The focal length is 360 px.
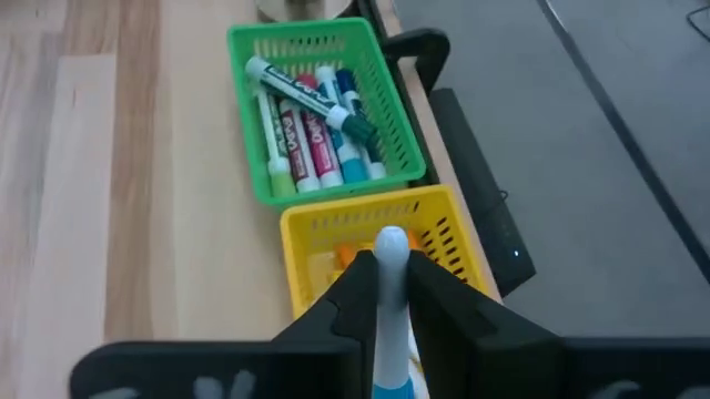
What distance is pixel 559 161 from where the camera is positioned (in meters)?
1.425

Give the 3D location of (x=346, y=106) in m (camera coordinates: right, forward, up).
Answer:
(-0.008, 0.298, 0.079)

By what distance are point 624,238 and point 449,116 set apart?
3.259 feet

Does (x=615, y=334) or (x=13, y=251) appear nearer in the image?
(x=13, y=251)

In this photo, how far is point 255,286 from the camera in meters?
0.251

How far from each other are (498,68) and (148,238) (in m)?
1.684

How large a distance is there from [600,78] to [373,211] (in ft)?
6.308

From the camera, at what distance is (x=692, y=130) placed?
1.617 metres

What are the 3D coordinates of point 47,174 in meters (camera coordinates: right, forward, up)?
(-0.227, 0.262, 0.020)

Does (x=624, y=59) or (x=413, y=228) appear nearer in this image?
(x=413, y=228)

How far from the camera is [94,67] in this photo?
1.004 ft

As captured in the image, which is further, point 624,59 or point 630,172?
point 624,59

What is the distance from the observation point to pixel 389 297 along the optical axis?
0.338 ft

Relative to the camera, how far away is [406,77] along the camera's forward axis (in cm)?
34.2

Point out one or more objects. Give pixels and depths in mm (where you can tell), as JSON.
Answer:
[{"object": "yellow bin", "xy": [366, 227], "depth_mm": 256}, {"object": "green bin", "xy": [322, 111], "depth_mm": 276}, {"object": "blue band", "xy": [393, 391]}]

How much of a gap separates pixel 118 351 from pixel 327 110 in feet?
0.832

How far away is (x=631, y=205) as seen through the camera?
138.8 cm

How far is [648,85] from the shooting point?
1.700m
